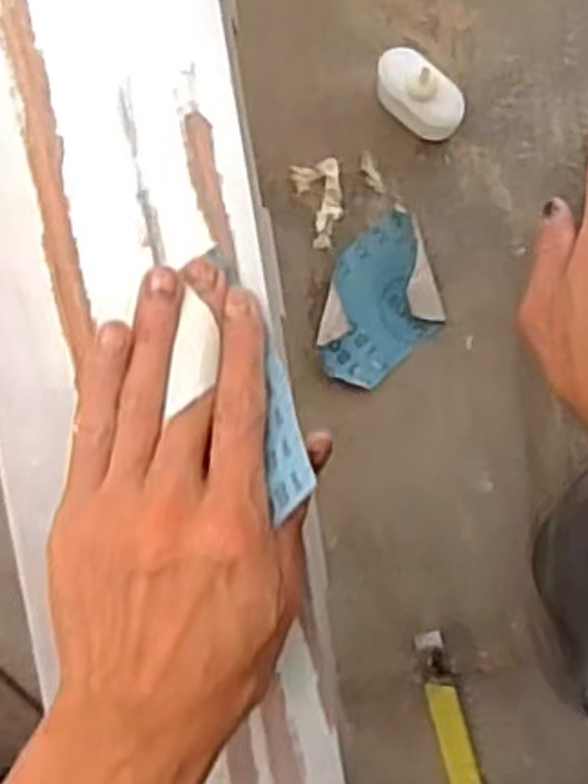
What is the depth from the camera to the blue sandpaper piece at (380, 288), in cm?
59.0
